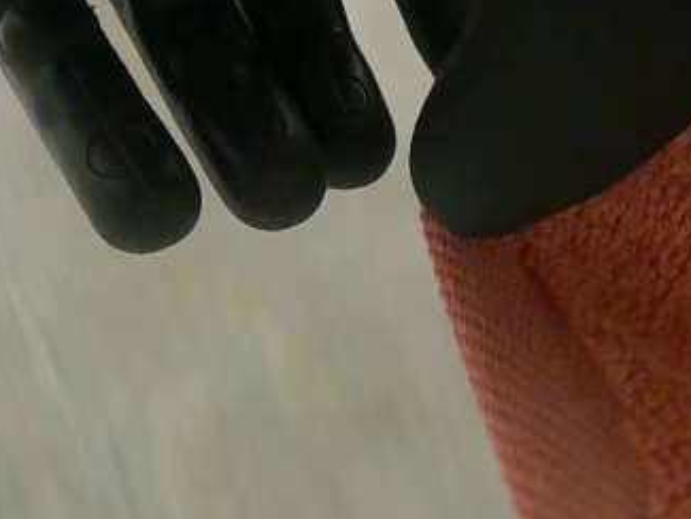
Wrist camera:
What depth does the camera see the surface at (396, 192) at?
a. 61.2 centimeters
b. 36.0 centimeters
a. 61.2 centimeters
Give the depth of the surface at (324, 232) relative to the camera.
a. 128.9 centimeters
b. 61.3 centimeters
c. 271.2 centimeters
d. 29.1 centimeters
b. 61.3 centimeters
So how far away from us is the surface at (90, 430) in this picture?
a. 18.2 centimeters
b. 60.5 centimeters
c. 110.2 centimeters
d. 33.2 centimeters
b. 60.5 centimeters
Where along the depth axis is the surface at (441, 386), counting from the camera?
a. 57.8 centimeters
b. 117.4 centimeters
a. 57.8 centimeters
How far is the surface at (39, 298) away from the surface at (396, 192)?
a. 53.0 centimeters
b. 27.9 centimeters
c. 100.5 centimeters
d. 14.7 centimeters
b. 27.9 centimeters
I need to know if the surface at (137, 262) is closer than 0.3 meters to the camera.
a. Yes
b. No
b. No
